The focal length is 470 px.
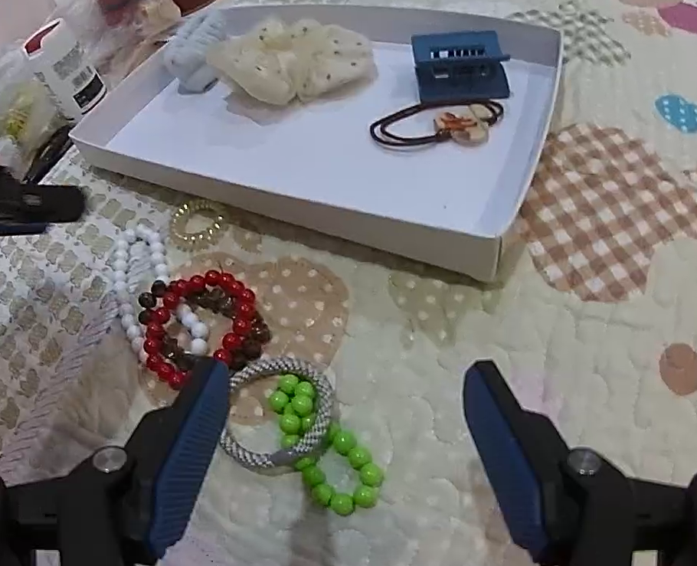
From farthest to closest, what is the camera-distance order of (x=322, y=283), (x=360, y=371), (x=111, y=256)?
(x=111, y=256) > (x=322, y=283) > (x=360, y=371)

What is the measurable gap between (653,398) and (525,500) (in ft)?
0.48

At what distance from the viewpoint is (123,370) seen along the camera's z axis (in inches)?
9.48

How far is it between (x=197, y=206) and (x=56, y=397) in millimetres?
153

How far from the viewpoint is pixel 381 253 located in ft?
0.81

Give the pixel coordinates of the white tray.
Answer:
(287, 191)

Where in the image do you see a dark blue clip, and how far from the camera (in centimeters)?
(459, 64), 28.0 centimeters

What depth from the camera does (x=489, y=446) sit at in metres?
0.10

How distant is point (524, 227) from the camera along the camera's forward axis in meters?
0.24

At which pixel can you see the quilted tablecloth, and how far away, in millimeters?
(632, 305), 200 millimeters

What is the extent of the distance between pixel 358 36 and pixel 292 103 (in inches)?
2.87

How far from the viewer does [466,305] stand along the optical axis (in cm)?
22.0

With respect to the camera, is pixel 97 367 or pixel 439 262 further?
pixel 97 367

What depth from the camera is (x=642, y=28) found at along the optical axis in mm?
314

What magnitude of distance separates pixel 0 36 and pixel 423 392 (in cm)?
59.9

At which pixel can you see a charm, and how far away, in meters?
[446, 121], 0.275 meters

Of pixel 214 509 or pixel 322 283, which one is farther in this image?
pixel 322 283

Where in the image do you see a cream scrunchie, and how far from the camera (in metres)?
(299, 60), 0.307 metres

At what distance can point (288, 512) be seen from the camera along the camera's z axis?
18.5 cm

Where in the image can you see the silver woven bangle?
(279, 424)

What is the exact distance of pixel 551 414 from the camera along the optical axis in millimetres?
184

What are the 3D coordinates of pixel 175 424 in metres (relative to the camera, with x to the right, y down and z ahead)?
(-0.035, 0.030, 0.089)

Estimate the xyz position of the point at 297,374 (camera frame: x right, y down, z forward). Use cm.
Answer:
(-2.3, 4.3, 21.4)
